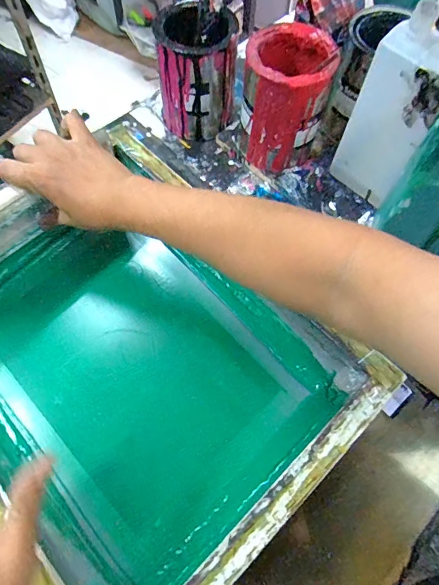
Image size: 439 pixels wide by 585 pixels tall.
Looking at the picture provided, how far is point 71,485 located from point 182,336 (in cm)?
20.1

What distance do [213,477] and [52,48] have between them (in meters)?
2.37

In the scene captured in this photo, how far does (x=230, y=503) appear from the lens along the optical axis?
0.41 meters

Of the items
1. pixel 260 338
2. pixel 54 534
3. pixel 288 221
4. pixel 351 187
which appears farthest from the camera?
pixel 351 187

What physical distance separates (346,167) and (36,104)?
1029 millimetres

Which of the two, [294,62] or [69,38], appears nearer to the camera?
[294,62]

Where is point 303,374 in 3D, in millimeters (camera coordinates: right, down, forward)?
(99, 97, 465)

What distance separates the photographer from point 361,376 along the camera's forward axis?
1.466ft

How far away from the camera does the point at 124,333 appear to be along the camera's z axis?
1.657 feet

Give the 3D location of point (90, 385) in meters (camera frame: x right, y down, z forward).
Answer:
(-0.152, 0.110, 0.467)

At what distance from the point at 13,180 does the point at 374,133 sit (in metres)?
0.41

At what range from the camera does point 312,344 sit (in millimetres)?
479

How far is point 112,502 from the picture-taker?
40.9cm

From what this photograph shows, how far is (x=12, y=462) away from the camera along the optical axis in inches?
16.38

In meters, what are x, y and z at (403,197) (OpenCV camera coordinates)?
(0.198, -0.101, 0.426)

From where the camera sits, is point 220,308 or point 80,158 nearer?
point 80,158

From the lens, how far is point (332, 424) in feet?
1.34

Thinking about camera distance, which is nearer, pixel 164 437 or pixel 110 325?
pixel 164 437

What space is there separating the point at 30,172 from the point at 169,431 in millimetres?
311

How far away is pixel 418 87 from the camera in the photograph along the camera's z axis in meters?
0.40

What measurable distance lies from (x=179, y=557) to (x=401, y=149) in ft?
1.63

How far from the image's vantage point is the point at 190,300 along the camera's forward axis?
0.51 m

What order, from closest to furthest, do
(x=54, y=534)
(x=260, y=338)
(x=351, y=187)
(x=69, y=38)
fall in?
(x=54, y=534) < (x=260, y=338) < (x=351, y=187) < (x=69, y=38)
